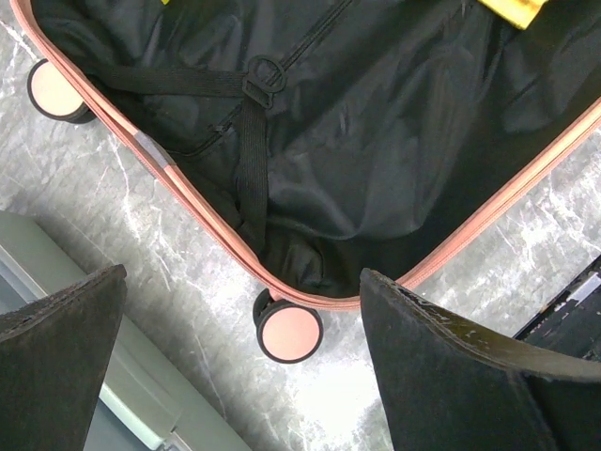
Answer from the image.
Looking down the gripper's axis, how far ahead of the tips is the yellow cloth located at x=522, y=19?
261mm
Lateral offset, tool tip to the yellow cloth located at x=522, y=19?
221mm to the right
